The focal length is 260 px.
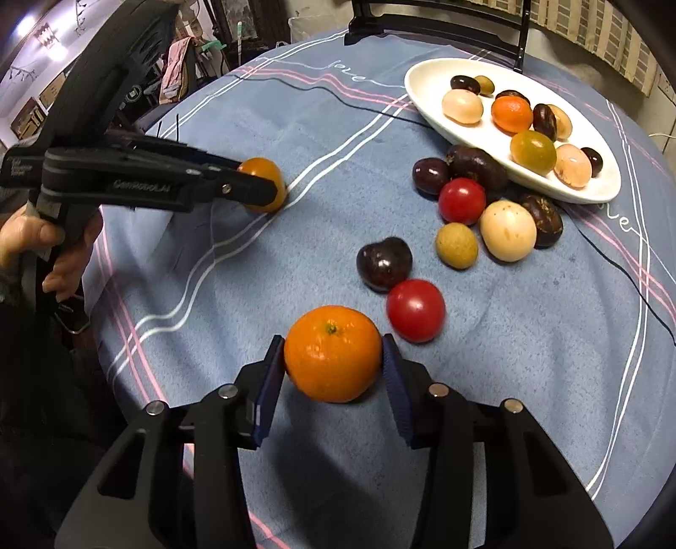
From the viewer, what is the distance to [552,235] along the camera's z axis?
129mm

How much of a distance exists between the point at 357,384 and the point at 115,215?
0.340 meters

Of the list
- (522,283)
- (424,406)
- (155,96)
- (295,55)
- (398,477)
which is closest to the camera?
(424,406)

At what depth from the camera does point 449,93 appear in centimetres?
18.6

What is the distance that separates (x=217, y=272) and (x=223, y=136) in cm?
19.0

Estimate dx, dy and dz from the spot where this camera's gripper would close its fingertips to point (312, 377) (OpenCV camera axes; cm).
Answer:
(-1.0, 0.4, -3.1)

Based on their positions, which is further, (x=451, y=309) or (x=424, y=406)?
(x=451, y=309)

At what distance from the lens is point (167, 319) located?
16.0 cm

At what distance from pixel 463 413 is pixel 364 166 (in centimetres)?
18.8

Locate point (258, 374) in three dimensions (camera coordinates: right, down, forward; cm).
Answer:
(-2.7, 3.5, 8.5)

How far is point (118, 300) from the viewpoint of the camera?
0.168 m

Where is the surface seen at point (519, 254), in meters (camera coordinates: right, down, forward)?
(0.110, -0.013, 0.126)

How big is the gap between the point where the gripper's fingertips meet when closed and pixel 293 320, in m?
0.032

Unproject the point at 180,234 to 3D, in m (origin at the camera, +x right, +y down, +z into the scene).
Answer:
(-0.133, -0.036, 0.193)

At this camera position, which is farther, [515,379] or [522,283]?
[522,283]

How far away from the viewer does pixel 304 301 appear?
0.150m

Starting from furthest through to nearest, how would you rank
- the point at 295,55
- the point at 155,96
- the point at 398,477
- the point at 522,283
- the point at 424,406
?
the point at 155,96 → the point at 295,55 → the point at 522,283 → the point at 398,477 → the point at 424,406

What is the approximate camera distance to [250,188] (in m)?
0.146

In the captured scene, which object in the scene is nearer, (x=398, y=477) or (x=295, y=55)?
(x=398, y=477)

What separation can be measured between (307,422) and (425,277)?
4.11 inches

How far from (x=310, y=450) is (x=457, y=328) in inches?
3.97

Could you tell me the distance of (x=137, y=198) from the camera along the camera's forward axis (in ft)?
0.271

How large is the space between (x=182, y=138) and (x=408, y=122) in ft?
0.970

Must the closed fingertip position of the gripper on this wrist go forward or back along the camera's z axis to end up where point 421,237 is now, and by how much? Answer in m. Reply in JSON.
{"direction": "forward", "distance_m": 0.031}

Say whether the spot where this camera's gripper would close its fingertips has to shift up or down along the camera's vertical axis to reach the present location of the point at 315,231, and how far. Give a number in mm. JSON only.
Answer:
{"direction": "up", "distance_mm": 66}

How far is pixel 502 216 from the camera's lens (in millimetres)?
125

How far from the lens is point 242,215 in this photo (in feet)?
0.626
